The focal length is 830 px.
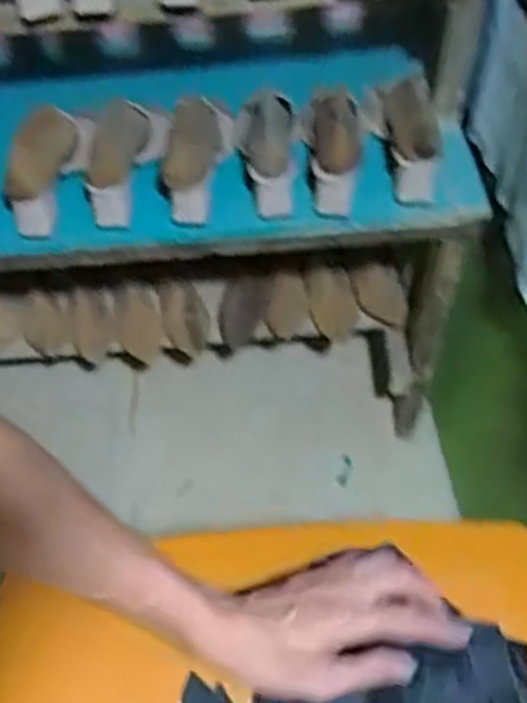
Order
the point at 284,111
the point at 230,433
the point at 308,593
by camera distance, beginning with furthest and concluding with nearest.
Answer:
the point at 230,433
the point at 284,111
the point at 308,593

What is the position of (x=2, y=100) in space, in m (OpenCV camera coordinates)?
(-0.368, -0.352, 1.167)

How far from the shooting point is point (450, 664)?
615 millimetres

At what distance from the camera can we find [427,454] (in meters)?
1.564

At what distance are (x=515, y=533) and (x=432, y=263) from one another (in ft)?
1.995

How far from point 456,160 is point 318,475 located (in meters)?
0.742

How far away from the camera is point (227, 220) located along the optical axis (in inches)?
43.38

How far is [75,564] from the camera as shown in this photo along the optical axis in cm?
49.4

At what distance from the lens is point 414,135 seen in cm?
110.2

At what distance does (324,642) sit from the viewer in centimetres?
53.2

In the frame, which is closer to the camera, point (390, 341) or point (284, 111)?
point (284, 111)

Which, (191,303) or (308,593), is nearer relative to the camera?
(308,593)

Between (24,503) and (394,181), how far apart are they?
791 millimetres

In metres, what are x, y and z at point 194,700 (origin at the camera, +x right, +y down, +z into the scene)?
(-0.053, 0.267, 0.622)

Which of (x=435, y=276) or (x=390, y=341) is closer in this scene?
(x=435, y=276)

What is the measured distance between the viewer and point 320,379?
1.705 metres

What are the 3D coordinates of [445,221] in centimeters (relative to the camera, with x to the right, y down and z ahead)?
(24.1, -17.2, 112.0)

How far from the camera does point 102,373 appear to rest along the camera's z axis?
173.7cm

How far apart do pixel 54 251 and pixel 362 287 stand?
636 millimetres

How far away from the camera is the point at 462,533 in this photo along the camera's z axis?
0.732 meters

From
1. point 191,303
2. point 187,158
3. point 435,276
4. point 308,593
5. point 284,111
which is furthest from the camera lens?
point 191,303

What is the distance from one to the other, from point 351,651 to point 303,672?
34mm

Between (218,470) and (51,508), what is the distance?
1.225 metres
